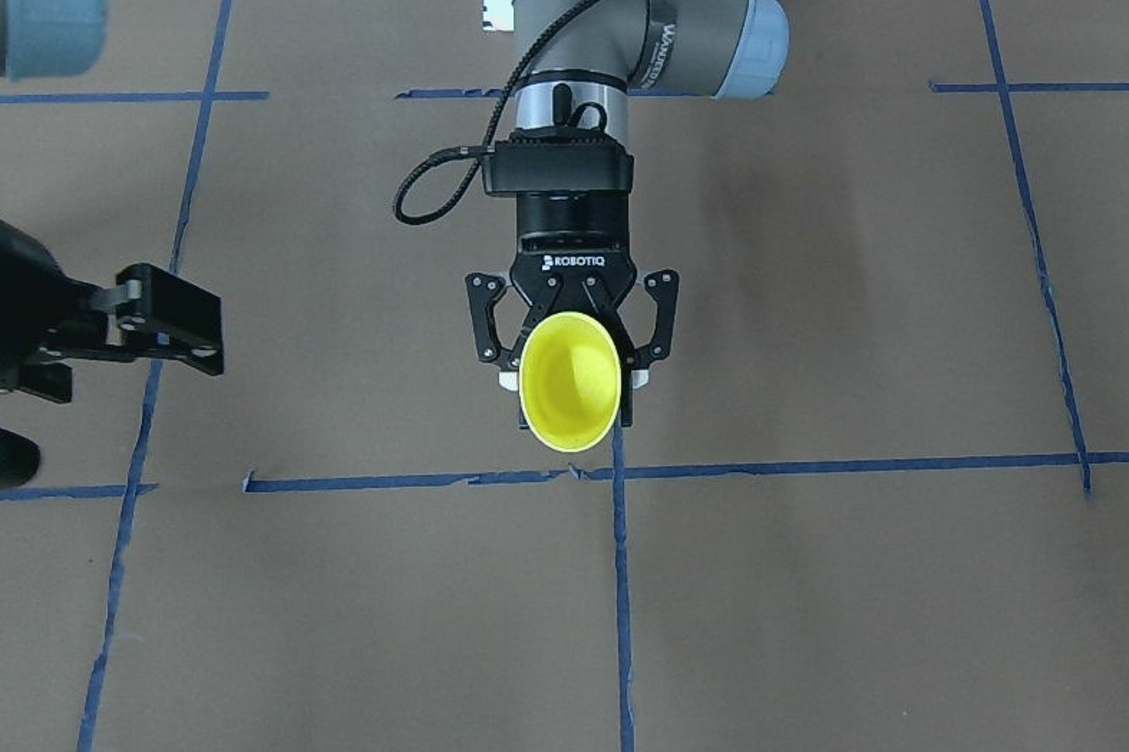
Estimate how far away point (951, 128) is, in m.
1.000
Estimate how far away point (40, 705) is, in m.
0.743
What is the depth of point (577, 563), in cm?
80.4
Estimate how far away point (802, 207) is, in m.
0.953
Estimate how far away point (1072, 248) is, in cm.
94.6
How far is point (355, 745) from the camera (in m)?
0.743
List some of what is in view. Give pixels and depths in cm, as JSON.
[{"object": "yellow paper cup", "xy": [568, 382], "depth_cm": 63.3}]
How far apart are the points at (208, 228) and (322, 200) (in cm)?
10.5
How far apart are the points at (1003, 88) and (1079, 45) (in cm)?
11.2
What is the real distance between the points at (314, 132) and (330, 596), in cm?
45.1
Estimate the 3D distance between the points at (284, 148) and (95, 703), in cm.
51.0
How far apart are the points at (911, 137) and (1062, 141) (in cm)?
15.3
